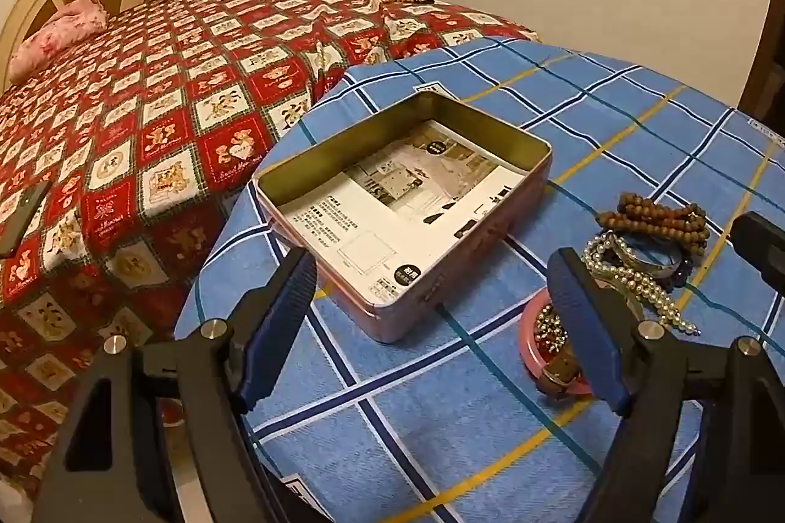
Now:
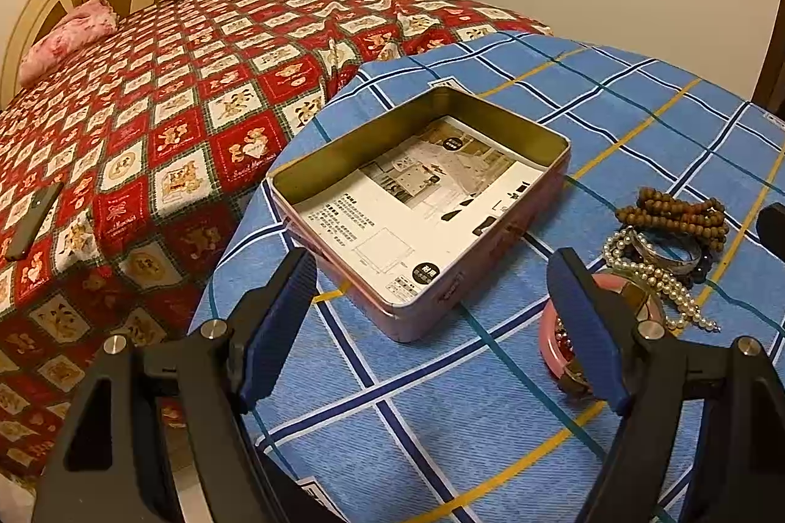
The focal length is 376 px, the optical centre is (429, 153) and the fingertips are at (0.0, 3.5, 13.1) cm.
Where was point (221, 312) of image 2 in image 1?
[210, 312]
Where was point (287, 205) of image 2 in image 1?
[272, 206]
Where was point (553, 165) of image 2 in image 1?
[535, 169]
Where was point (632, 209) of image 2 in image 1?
[613, 214]
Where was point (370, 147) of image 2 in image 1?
[355, 150]
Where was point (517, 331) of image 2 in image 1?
[497, 332]
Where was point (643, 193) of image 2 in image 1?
[623, 198]
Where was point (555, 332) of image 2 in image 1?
[534, 334]
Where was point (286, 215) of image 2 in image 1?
[271, 217]
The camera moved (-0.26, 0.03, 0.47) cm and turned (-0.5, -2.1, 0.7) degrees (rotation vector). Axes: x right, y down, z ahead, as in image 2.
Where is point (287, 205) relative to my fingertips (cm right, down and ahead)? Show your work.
Same point in image 1: (272, 206)
Lens distortion: small
Without the rotation = (272, 206) rotated by (0.5, 2.1, -0.7) degrees = (289, 204)
Shift in x = 289 - 287 = 2 px, too small to triangulate
Estimated depth ~ 23.7 cm
Right of the camera ~ -9.5 cm
Down from the camera ~ 3.5 cm
From the fingertips = (right, down, depth) - fingertips = (-9.5, 3.5, 23.7) - (0.0, 3.5, 13.1) = (-9.5, 0.0, 10.6) cm
Would closing now pinch that exact spot? no
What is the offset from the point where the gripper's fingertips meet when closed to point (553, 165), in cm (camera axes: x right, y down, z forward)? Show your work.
Same point in image 1: (535, 169)
Lens distortion: small
Without the rotation = (535, 169) rotated by (0.5, 2.1, -0.7) degrees = (550, 164)
Shift in x = 550 - 553 = -3 px, too small to triangulate
Estimated depth ~ 26.6 cm
Right of the camera ~ 9.1 cm
Down from the camera ~ 0.8 cm
From the fingertips = (right, down, depth) - fingertips = (9.1, 0.8, 26.6) - (0.0, 3.5, 13.1) = (9.1, -2.7, 13.5) cm
Would closing now pinch that exact spot? no
